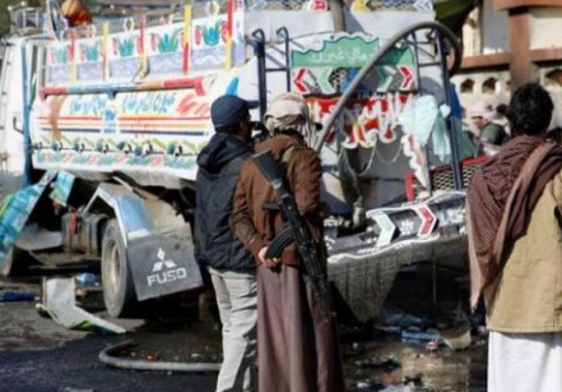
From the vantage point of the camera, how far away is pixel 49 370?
9.87 metres

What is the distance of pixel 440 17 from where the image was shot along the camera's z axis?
595 inches

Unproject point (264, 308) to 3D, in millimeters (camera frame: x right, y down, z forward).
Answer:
(-86, 585, 7435)

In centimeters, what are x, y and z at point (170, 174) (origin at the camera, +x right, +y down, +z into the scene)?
(-89, -17, 1146)

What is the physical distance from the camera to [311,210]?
7320mm

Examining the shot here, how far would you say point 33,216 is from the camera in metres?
15.2

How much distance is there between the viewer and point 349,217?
10573mm

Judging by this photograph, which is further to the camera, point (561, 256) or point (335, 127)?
point (335, 127)

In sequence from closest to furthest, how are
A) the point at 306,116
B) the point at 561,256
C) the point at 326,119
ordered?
the point at 561,256
the point at 306,116
the point at 326,119

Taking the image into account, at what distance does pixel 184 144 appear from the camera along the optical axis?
11.2 m

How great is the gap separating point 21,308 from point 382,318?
3.72 meters

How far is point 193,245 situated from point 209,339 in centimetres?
83

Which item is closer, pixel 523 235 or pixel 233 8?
pixel 523 235

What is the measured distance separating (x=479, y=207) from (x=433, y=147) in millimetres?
4497

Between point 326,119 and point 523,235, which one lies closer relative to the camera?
point 523,235

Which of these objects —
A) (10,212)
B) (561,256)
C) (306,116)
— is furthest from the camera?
(10,212)

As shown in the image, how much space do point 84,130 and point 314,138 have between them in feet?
13.8

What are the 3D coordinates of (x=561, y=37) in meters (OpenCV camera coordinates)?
(2.55, -1.44, 12.90)

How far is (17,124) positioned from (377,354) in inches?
293

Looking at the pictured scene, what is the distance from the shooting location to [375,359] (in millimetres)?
9745

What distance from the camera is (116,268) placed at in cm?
1246

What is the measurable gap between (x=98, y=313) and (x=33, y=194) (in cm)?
244

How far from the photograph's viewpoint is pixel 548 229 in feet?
19.6
